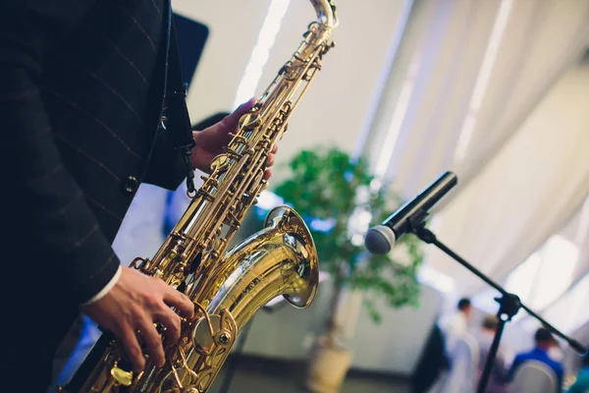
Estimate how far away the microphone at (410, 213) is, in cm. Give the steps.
Opposite edges: (367, 249), (457, 181)
True size across the view ≈ 38.2 cm
Size in the image = √((457 − 367)² + (249 − 181)²) = 113 px
Focal length ≈ 510 px
Distance = focal length × true size / size in the image = 510 × 38.2 / 113 = 172.4 cm
